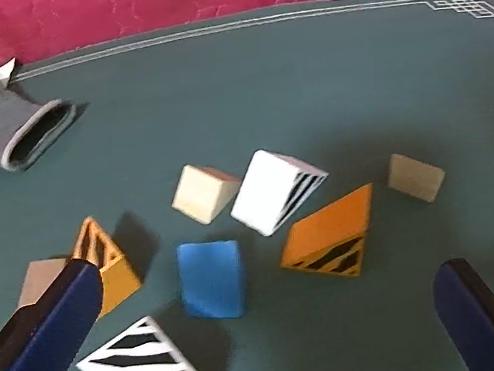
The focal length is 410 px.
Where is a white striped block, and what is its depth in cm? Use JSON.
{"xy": [279, 191], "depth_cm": 22.5}
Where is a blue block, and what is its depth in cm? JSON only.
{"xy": [210, 277], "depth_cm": 18.9}
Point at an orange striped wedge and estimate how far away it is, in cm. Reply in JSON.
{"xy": [328, 238], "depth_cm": 19.0}
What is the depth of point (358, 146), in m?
0.274
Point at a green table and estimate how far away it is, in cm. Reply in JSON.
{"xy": [335, 89], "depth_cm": 33.1}
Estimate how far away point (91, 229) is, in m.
0.201
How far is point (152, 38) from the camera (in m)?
0.453
